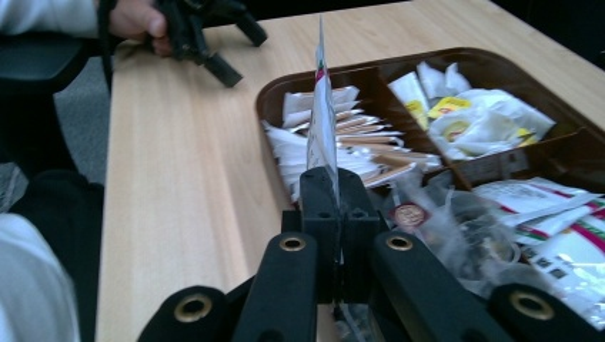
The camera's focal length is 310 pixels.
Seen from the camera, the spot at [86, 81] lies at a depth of one hundred thirty-eight centimetres.
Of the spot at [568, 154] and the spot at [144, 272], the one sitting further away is the spot at [568, 154].
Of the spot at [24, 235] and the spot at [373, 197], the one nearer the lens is the spot at [373, 197].
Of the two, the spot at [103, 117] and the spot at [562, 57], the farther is the spot at [103, 117].
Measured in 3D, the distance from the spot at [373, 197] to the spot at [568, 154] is nineteen centimetres.
